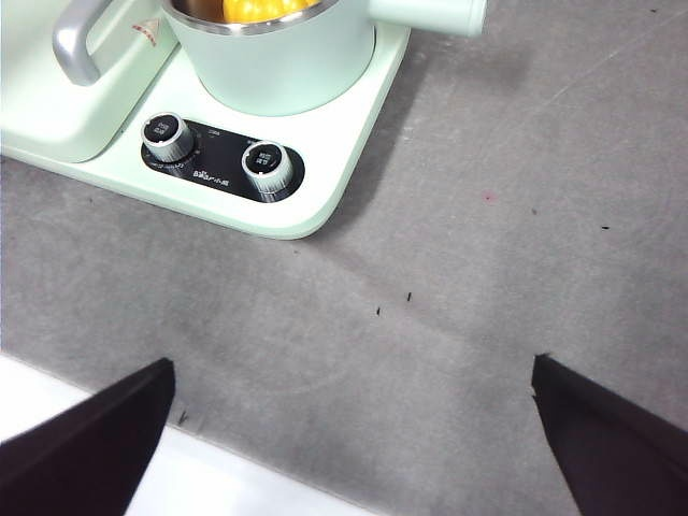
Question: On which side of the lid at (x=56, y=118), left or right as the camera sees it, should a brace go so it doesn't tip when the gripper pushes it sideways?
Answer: left

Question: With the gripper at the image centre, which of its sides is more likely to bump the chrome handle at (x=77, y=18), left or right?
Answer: left

